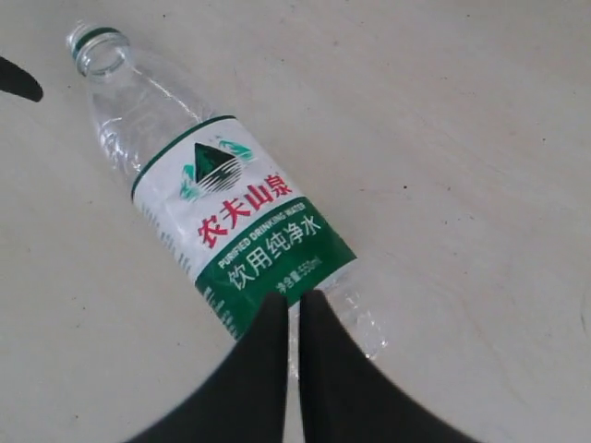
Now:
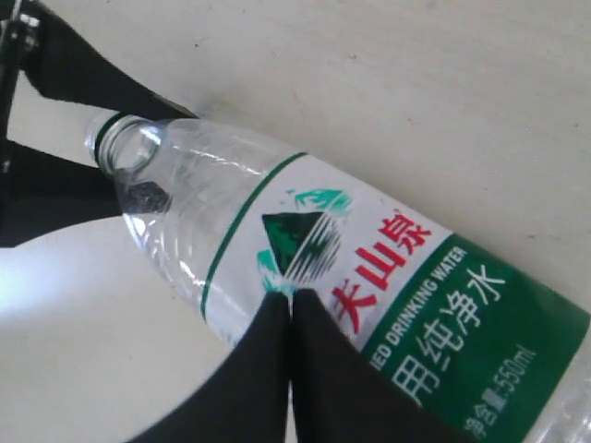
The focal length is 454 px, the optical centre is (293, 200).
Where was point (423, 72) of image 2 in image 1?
[321, 82]
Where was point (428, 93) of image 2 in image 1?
[322, 95]
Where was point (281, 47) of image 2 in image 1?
[233, 38]
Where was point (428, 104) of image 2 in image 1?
[320, 101]
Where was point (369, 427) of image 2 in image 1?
on the gripper
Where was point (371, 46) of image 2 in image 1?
[294, 57]
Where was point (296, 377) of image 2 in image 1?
on the gripper
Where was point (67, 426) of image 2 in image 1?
out of view
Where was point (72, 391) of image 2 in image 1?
out of view
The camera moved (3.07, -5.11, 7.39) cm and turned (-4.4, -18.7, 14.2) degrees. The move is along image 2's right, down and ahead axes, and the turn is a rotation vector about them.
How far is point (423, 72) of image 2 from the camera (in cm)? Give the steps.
Match in image 1: (321, 82)
Lens distortion: small
Corrected for the turn = (321, 82) rotated by (4.4, 18.7, -14.2) degrees = (441, 12)
Parallax in y = 12 - 72 = -60 px
Pixels from centre = 12 - 200 = -188 px
Depth = (focal length · move down - pixels from centre · move ahead) / parallax = (454 · (-5.11) - (-188) · 7.39) / (-60) = (-2319.94 - (-1389.32)) / (-60) = -930.62 / (-60) = 15.5 cm
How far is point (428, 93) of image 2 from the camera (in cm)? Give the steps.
Match in image 1: (322, 95)
Lens distortion: small
Corrected for the turn = (322, 95) rotated by (4.4, 18.7, -14.2) degrees = (446, 25)
Parallax in y = 25 - 93 = -68 px
Pixels from centre = 25 - 200 = -175 px
Depth = (focal length · move down - pixels from centre · move ahead) / parallax = (454 · (-5.11) - (-175) · 7.39) / (-68) = (-2319.94 - (-1293.25)) / (-68) = -1026.69 / (-68) = 15.1 cm
